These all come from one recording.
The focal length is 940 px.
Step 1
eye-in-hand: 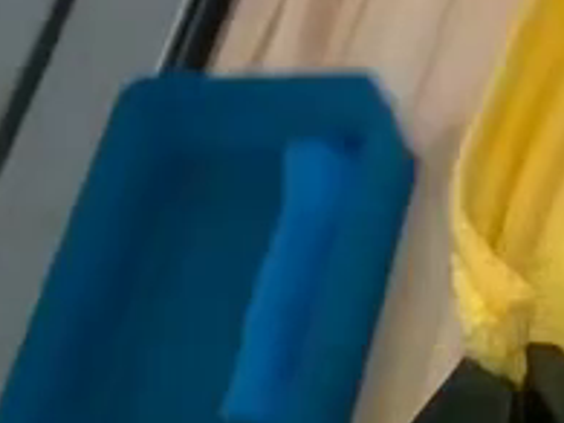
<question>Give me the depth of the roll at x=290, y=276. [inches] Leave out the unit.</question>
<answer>19.2</answer>
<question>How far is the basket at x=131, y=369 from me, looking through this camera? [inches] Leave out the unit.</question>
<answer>22.5</answer>
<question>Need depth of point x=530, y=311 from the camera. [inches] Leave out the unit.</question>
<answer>4.3</answer>
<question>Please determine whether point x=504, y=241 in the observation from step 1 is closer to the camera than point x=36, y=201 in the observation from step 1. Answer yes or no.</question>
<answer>yes</answer>
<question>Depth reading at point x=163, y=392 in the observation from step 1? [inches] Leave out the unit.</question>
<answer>21.7</answer>
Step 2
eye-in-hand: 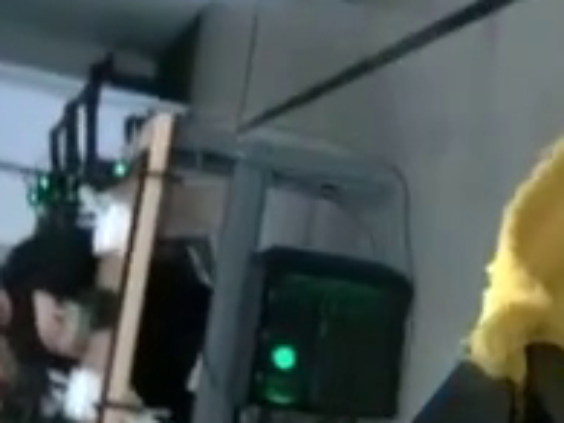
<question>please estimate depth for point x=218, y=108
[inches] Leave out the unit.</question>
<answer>187.9</answer>
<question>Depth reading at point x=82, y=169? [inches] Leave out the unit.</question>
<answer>120.8</answer>
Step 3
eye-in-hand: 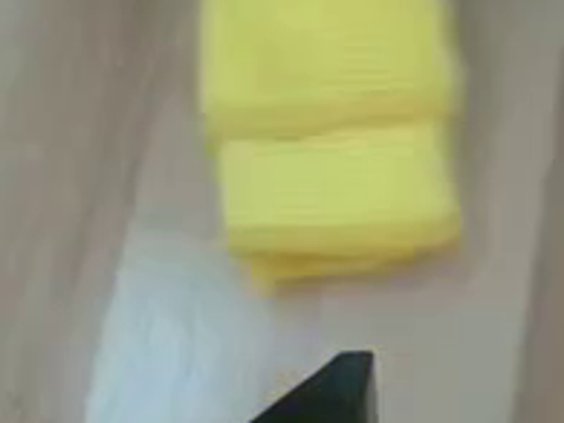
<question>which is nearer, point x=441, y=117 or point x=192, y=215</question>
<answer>point x=441, y=117</answer>
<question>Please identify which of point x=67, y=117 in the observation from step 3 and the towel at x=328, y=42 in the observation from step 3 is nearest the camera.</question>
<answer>towel at x=328, y=42 in the observation from step 3</answer>
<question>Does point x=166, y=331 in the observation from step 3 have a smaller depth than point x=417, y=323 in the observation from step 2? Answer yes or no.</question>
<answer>yes</answer>
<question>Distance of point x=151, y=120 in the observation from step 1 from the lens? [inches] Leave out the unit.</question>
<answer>23.1</answer>
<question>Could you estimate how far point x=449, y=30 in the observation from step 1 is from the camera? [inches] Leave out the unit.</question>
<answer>21.8</answer>
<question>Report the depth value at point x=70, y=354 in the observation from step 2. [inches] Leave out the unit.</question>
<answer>122.2</answer>
